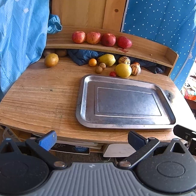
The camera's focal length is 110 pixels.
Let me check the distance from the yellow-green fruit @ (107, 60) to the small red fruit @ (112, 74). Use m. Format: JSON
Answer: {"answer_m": 0.071}
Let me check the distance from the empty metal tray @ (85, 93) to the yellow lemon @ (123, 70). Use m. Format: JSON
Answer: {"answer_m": 0.170}
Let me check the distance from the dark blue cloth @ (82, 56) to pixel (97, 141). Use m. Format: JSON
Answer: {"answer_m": 0.344}
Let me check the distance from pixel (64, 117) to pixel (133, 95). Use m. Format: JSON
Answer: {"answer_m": 0.226}
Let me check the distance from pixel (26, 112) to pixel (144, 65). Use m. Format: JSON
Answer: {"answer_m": 0.535}
